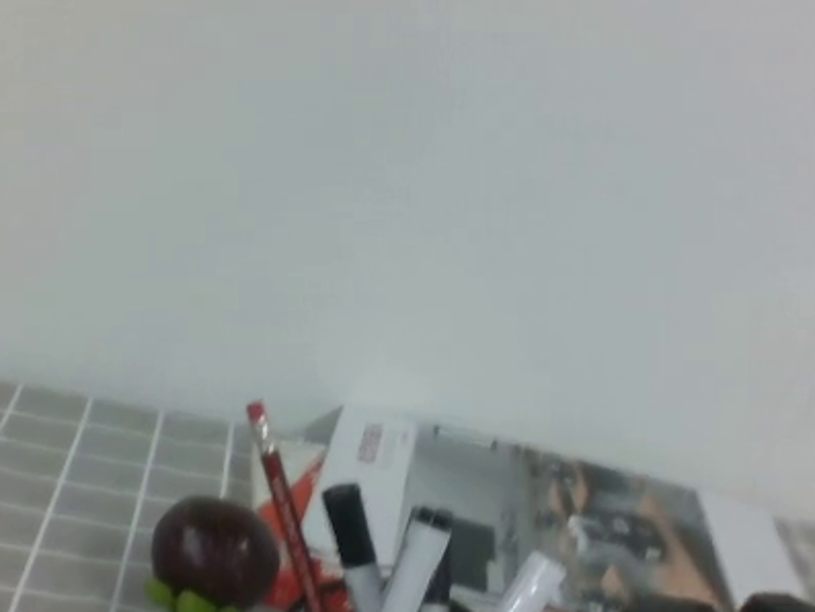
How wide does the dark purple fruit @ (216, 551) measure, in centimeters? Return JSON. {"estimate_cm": 6}
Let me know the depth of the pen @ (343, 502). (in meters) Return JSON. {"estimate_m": 0.48}
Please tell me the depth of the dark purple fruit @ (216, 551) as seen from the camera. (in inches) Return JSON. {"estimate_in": 24}
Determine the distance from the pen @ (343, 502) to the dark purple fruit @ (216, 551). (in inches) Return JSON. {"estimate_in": 6}
